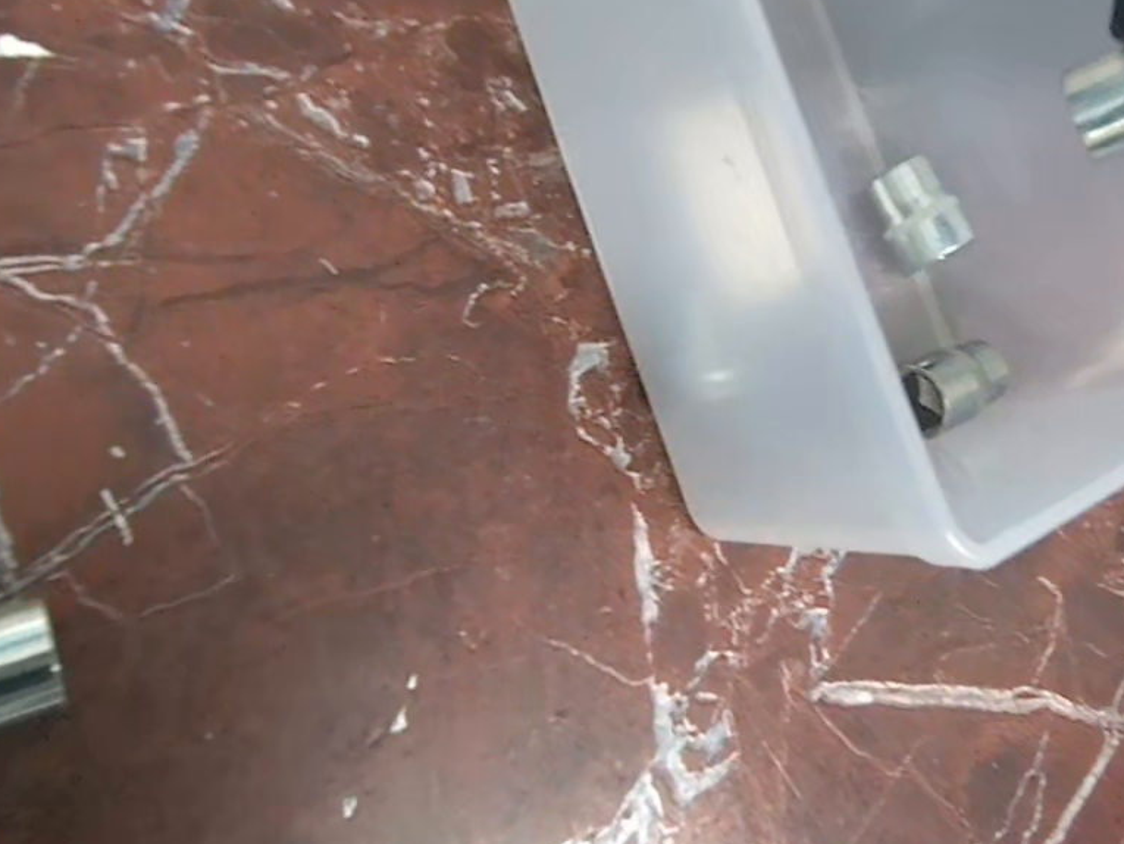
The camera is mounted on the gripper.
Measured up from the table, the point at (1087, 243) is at 40mm.
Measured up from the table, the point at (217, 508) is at 0mm.
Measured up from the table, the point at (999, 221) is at 22mm.
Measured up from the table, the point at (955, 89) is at 24mm.
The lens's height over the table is 178mm.
